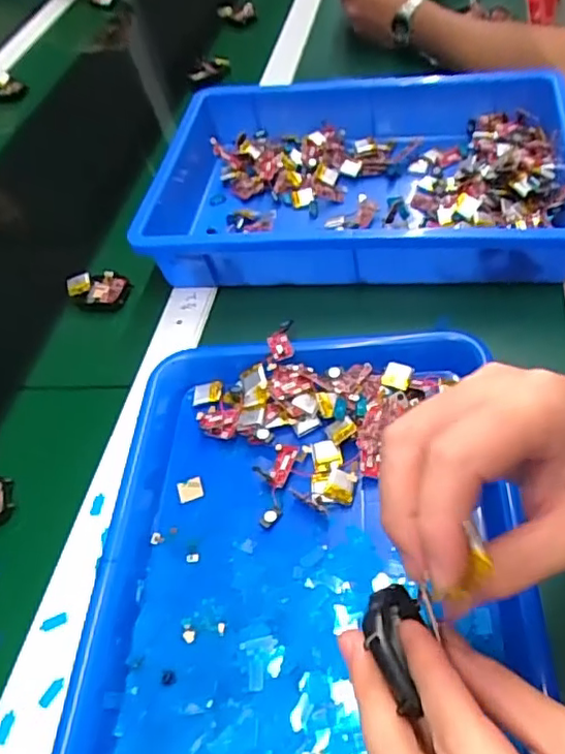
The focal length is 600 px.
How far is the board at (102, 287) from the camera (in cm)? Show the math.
Edges: (66, 289), (131, 289)
Actual span ≈ 6.0 cm
Span in the image = 131 − 66 = 65 px
Depth = focal length × actual span ÷ span in the image = 600 × 6.0 ÷ 65 = 55.4 cm
